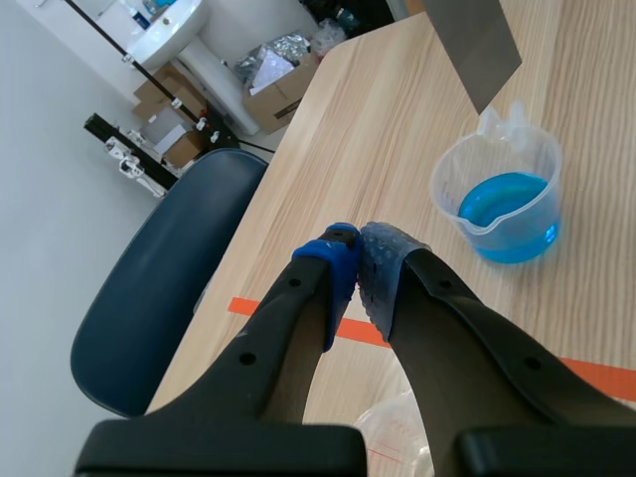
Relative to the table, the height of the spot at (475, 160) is 0.07 m.
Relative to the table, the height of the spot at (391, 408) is 0.09 m.
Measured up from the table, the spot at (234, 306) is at 0.00 m.
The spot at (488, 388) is 0.25 m above the table.
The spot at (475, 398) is 0.25 m above the table.
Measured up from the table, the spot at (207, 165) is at 0.06 m.
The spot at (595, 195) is 0.00 m above the table.
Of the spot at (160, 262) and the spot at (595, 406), the spot at (160, 262) is lower.
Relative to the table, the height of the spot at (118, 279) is 0.07 m.
